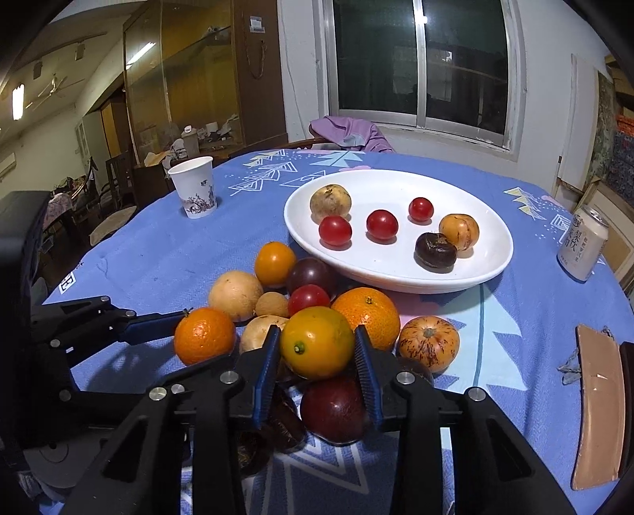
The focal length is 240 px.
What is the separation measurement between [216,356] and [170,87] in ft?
6.04

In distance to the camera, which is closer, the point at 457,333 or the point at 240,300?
the point at 457,333

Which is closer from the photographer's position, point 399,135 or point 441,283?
point 441,283

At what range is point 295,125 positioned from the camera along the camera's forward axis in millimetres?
1331

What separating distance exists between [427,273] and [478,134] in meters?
1.40

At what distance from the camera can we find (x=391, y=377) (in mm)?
78

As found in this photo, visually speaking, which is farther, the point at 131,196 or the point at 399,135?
the point at 131,196

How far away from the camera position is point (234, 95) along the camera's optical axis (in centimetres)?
91.5

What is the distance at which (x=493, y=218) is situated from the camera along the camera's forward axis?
240mm

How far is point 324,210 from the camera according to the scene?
259mm

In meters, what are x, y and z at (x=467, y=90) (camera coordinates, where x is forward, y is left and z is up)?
(0.897, -0.841, 1.016)

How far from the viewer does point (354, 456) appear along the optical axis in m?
0.11

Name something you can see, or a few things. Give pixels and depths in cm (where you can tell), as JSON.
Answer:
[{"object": "white oval plate", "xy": [491, 262]}, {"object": "yellow-orange citrus", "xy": [317, 343], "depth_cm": 10.3}, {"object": "brown flat case", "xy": [598, 404]}, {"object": "drink can", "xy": [583, 248]}, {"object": "paper cup", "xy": [194, 186], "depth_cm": 30.9}]

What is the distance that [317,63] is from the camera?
1038 mm

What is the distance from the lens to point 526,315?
0.540 feet

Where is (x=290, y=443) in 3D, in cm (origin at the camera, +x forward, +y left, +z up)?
(9.7, 1.4, -8.5)

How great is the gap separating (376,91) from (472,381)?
5.112 ft

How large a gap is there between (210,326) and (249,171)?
1.487 feet
